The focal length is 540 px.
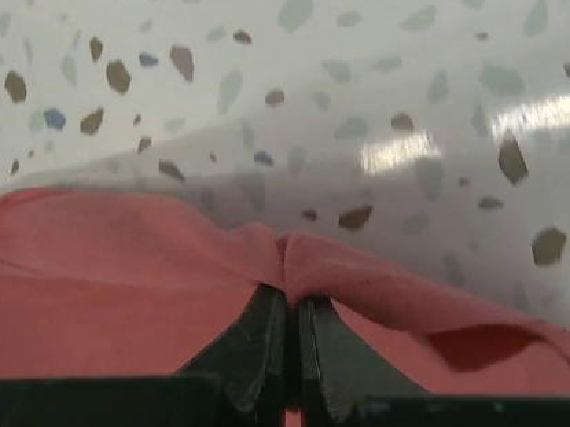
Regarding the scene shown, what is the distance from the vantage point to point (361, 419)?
0.114 feet

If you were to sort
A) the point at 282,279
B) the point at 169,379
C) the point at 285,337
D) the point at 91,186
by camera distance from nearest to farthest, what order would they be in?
the point at 169,379 → the point at 285,337 → the point at 282,279 → the point at 91,186

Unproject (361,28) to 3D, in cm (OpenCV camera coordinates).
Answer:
(3.7, -8.9, 25.9)

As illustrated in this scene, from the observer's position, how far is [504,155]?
0.247 meters

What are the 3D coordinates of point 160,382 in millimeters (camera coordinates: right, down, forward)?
(-8, 11, 34)

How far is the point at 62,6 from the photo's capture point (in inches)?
12.09

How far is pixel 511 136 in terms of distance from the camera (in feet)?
0.804

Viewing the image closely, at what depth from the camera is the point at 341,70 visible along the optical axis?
26.5cm

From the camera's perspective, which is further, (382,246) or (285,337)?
(382,246)

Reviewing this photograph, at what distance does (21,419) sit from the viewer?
0.033m

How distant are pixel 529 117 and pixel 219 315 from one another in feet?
0.561

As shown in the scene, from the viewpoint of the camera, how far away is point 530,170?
0.245 metres

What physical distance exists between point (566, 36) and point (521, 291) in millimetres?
117

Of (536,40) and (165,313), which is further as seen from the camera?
(165,313)

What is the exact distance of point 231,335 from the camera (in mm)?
98

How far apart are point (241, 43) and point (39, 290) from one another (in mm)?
167

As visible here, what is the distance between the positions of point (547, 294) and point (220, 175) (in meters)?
0.173

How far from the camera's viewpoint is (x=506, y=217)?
0.250 metres

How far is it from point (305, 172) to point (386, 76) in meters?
0.062

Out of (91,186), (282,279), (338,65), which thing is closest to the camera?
(282,279)

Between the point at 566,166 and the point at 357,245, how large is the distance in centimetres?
10.3

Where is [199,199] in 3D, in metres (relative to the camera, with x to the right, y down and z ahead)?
(-0.046, -0.007, 0.297)

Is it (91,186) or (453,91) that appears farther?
(91,186)
